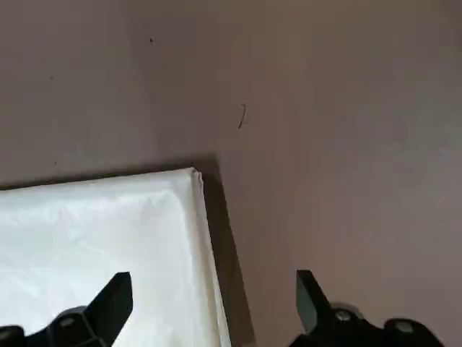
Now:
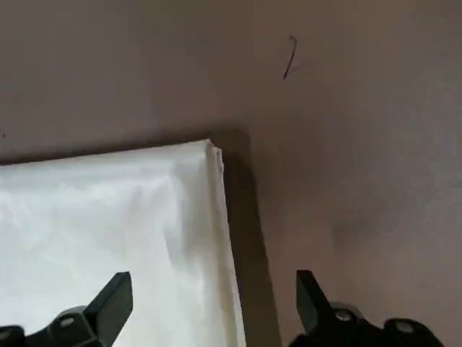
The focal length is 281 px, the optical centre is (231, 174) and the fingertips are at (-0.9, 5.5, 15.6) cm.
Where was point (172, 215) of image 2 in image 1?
[169, 220]
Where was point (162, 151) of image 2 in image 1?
[162, 174]
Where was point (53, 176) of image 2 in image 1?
[92, 191]
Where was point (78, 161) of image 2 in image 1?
[109, 181]
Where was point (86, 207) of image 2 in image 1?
[113, 212]
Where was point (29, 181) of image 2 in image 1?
[75, 194]
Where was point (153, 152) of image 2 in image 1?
[156, 175]
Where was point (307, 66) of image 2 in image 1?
[254, 122]
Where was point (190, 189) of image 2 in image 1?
[181, 200]
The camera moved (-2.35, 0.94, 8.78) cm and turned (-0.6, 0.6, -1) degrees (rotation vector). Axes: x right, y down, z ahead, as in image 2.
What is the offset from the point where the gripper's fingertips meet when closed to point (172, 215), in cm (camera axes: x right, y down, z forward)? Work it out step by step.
In image 1: (169, 220)
Lens distortion: small
Corrected for the turn = (169, 220) rotated by (0.6, -0.6, 1) degrees = (165, 216)
Shift in x = 165 - 172 = -7 px, too small to triangulate
Depth by eye ≈ 16.5 cm
Right of the camera = (x - centre x) · depth / focal length = (172 - 231) · 16.5 / 281 = -3.5 cm
Down from the camera = (y - centre y) · depth / focal length = (215 - 174) · 16.5 / 281 = 2.4 cm
From the fingertips = (right, down, depth) - fingertips = (-3.5, 2.4, 16.5) - (-0.9, 5.5, 15.6) = (-2.6, -3.1, 0.9) cm
If I closed now, would that point be between the fingertips? no
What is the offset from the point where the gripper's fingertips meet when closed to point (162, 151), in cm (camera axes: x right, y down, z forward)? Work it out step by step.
In image 1: (162, 174)
Lens distortion: small
Corrected for the turn = (162, 174) rotated by (0.6, -0.6, 1) degrees = (159, 170)
Shift in y = 170 - 151 = 19 px
Pixels from centre = 170 - 174 = -4 px
Depth = (focal length · move down - pixels from centre · move ahead) / shift = (281 · 0.94 - (-4) · 8.78) / 19 = (264.14 - (-35.12)) / 19 = 299.26 / 19 = 15.8 cm
Right of the camera = (x - centre x) · depth / focal length = (162 - 231) · 15.8 / 281 = -3.9 cm
Down from the camera = (y - centre y) · depth / focal length = (151 - 174) · 15.8 / 281 = -1.3 cm
From the fingertips = (right, down, depth) - fingertips = (-3.9, -1.3, 15.8) - (-0.9, 5.5, 15.6) = (-3.0, -6.8, 0.2) cm
If I closed now, would that point be between the fingertips? no
